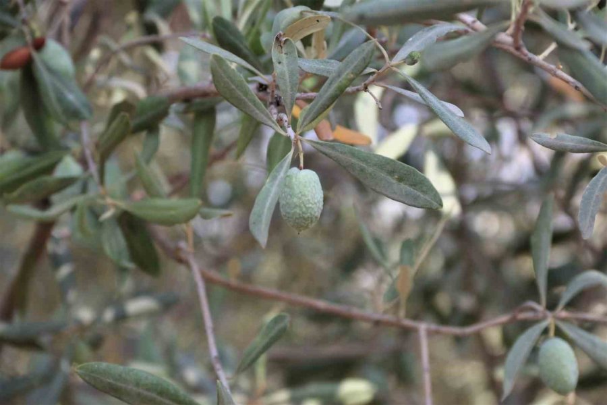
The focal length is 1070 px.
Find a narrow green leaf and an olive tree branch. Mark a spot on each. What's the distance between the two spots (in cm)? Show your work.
Narrow green leaf: at (383, 175), depth ≈ 37.4 cm
Olive tree branch: at (207, 319), depth ≈ 45.6 cm
Difference in the image plane ≈ 9.1 cm
Depth difference = 45.6 − 37.4 = 8.2 cm
Total distance = √(difference in the image plane² + depth difference²) = √(9.1² + 8.2²) = 12.2 cm
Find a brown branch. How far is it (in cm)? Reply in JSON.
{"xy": [526, 55], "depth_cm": 38.4}
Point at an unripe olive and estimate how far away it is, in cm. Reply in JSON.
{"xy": [301, 198], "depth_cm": 35.5}
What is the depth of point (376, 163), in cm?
37.5
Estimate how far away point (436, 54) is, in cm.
34.8
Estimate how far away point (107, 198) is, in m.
0.484
